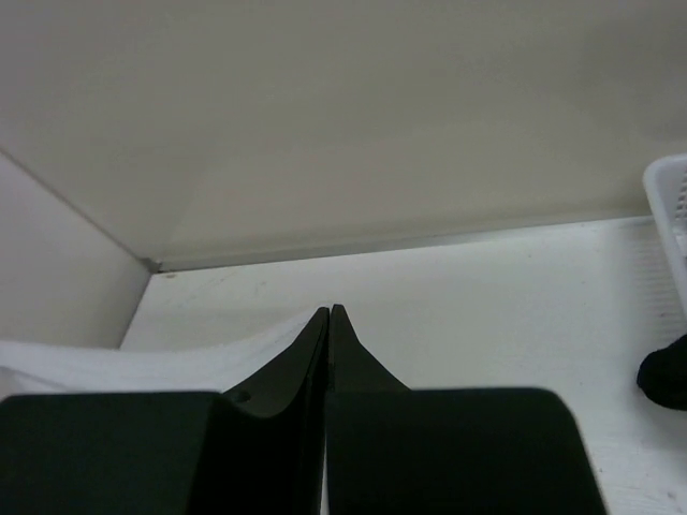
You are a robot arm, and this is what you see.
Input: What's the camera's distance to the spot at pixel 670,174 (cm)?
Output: 50.3 centimeters.
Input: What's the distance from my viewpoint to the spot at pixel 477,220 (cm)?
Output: 66.2 centimeters.
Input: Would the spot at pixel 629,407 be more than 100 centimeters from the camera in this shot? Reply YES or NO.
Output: NO.
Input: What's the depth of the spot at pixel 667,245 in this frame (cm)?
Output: 45.8 centimeters.
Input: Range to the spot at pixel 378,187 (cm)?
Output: 63.0 centimeters.
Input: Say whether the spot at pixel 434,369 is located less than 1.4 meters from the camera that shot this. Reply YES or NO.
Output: YES.
